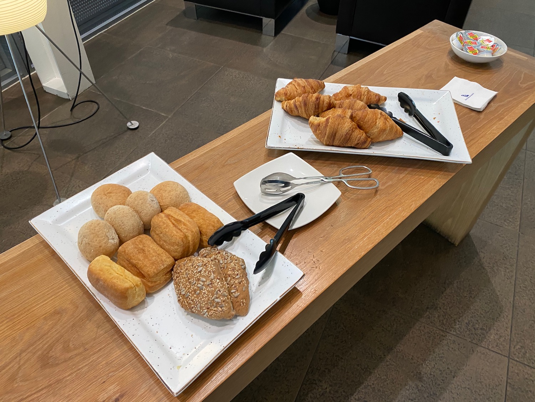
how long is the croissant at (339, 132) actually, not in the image From one end to the other, the croissant at (339, 132) is roughly 5.0 inches.
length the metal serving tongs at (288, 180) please Judging from the image, the metal serving tongs at (288, 180) is about 8.4 inches long.
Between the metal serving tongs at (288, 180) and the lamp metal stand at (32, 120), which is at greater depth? Ranking the metal serving tongs at (288, 180) and the lamp metal stand at (32, 120) by depth, the farther comes out as the lamp metal stand.
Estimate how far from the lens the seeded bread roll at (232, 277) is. The depth of the seeded bread roll at (232, 277) is 30.0 inches.
